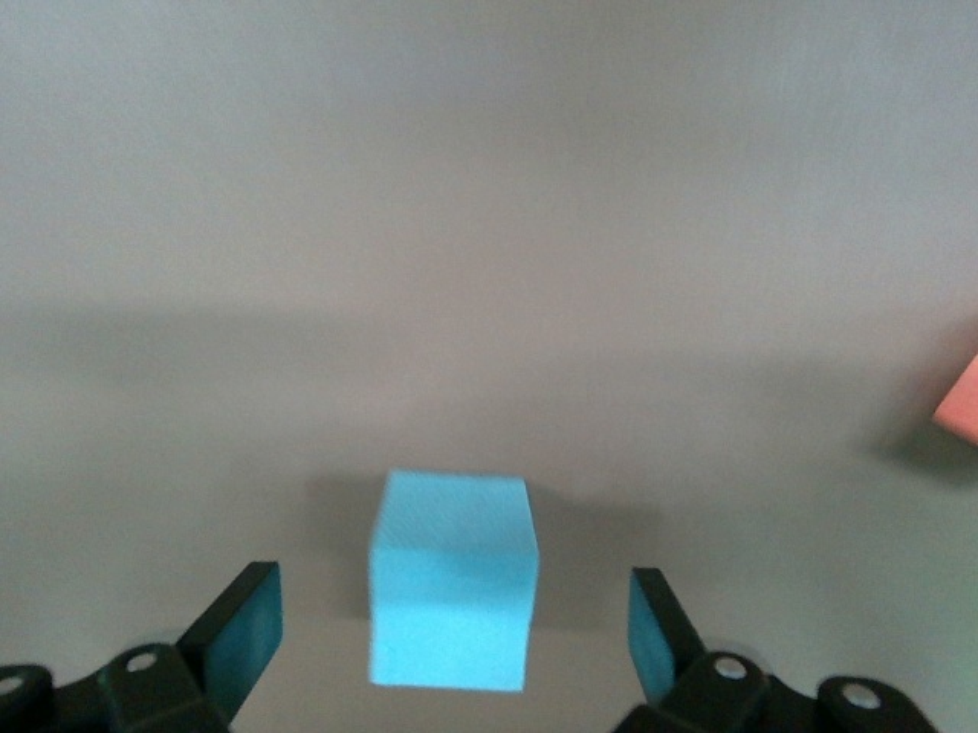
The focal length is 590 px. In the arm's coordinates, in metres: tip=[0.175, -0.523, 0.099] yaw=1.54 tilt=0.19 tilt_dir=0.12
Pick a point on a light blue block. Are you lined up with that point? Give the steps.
Light blue block: at (454, 579)
Where the gripper would land: (463, 447)
Error right in the image ≈ -0.002 m
Error up in the image ≈ -0.020 m
Image right, in the arm's axes = (cos(yaw), sin(yaw)) = (cos(1.54), sin(1.54)) = (0.031, 1.000)
Image up, in the arm's axes = (-sin(yaw), cos(yaw)) = (-1.000, 0.031)
Move = error right × image right + error up × image up = -0.002 × (0.031, 1.000) + (-0.020) × (-1.000, 0.031) = (0.020, -0.003) m
New position = tip + move = (0.175, -0.523) + (0.020, -0.003) = (0.195, -0.526) m
Length of the move = √(0.020² + (-0.003)²) = 0.02022 m
Lined up (within 0.02 m)? 0.02022 ≥ 0.02, so no
